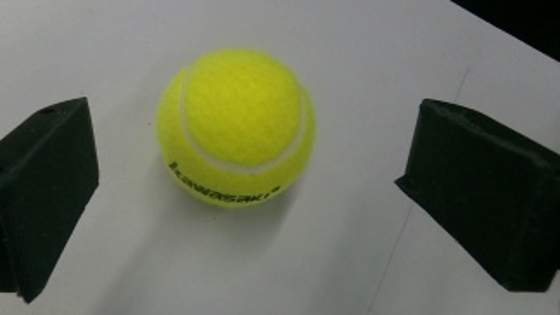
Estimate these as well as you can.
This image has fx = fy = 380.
What's the tennis ball's width? -> About 0.062 m.
How much distance separates the camera from the tennis ball? -> Depth: 0.132 m.
